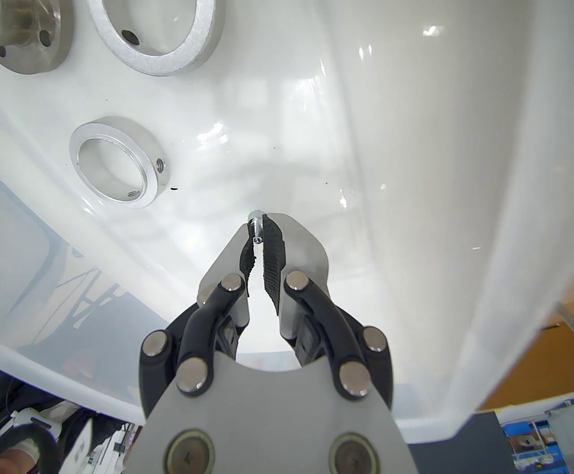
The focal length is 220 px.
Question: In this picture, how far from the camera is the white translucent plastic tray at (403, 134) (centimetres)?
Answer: Its depth is about 10.0 centimetres.

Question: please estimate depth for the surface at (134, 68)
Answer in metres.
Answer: 0.082 metres or so.

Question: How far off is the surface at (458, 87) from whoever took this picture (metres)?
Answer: 0.084 metres, roughly.

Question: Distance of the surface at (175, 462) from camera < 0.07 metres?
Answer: yes

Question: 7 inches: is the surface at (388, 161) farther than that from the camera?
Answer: no

